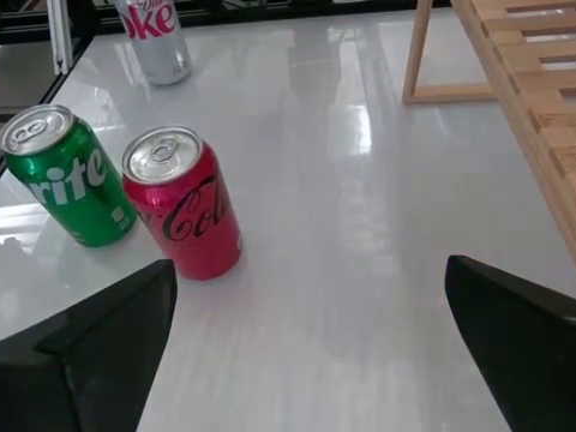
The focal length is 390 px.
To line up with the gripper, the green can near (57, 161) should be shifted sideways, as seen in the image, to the right.
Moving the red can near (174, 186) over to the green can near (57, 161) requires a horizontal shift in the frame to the left.
